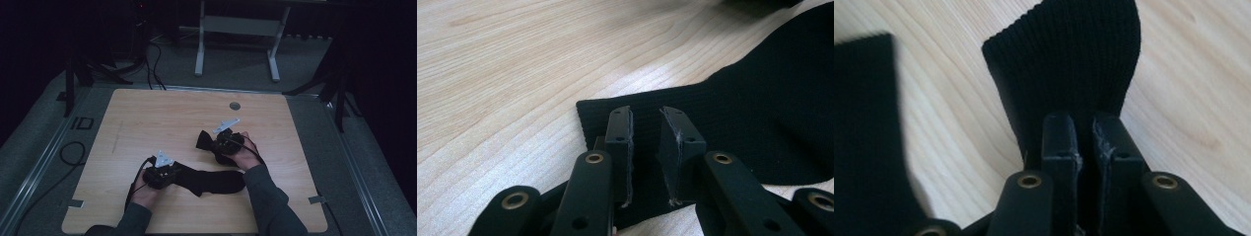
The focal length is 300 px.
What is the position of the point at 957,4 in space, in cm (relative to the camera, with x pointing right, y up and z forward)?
(-5.9, 7.8, 20.7)

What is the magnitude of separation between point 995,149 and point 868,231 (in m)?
0.07

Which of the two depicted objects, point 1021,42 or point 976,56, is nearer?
point 1021,42

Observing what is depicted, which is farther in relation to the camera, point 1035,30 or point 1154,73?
point 1154,73

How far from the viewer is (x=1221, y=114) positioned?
0.18m

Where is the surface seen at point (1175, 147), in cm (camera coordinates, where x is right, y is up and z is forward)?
(7.9, -1.8, 17.4)

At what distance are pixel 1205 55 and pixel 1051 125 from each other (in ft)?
0.52

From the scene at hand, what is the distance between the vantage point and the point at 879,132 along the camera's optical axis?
0.17 m

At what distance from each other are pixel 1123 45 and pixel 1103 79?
0.59 inches

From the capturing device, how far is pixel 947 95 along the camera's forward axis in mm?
181

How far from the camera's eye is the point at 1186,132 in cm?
17.7

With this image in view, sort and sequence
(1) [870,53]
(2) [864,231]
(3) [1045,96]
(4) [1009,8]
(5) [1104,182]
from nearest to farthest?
1. (5) [1104,182]
2. (3) [1045,96]
3. (2) [864,231]
4. (1) [870,53]
5. (4) [1009,8]

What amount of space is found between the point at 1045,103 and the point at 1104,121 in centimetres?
2.3

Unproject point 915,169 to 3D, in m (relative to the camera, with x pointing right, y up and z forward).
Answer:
(-0.070, -0.029, 0.164)

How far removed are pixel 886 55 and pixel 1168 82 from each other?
0.18 m

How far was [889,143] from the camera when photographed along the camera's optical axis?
0.545ft

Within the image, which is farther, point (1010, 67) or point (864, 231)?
point (864, 231)

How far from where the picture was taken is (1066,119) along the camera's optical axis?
9.4 cm

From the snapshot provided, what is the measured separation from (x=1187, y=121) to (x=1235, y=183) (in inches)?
1.72

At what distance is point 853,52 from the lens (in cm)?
18.4

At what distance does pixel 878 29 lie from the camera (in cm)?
19.7

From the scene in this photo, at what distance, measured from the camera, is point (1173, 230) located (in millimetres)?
55

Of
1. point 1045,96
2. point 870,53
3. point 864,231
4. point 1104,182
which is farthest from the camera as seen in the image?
point 870,53
